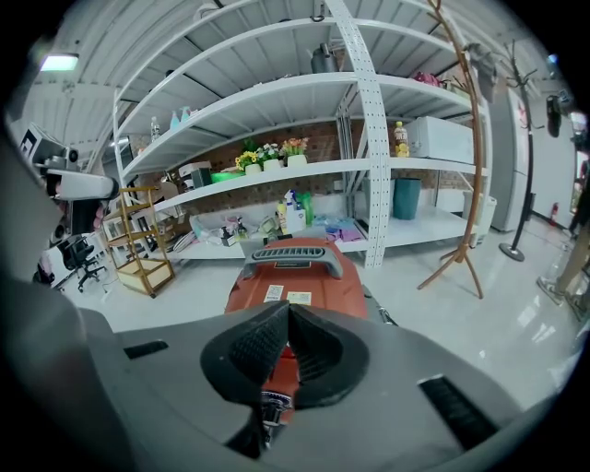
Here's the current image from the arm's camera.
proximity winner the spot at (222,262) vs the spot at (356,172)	The spot at (356,172)
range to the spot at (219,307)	68 cm
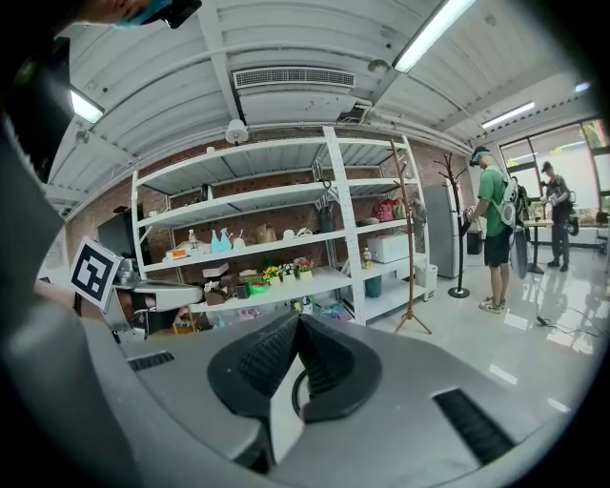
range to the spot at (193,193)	151 cm
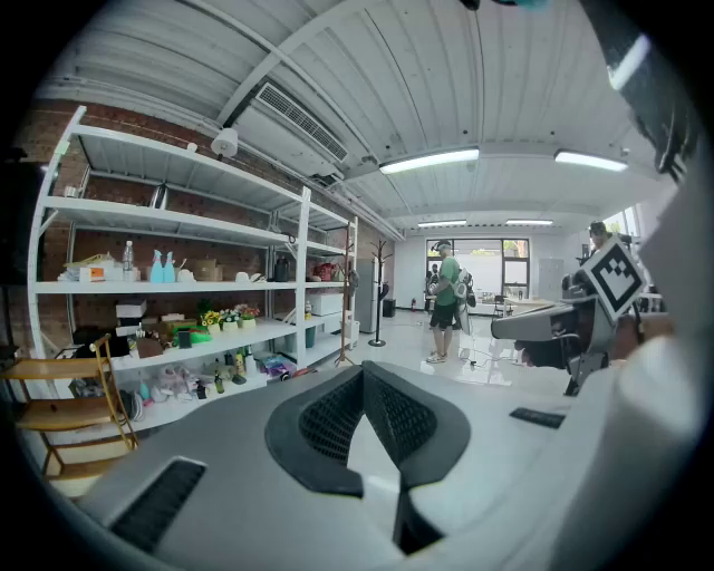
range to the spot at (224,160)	123 cm
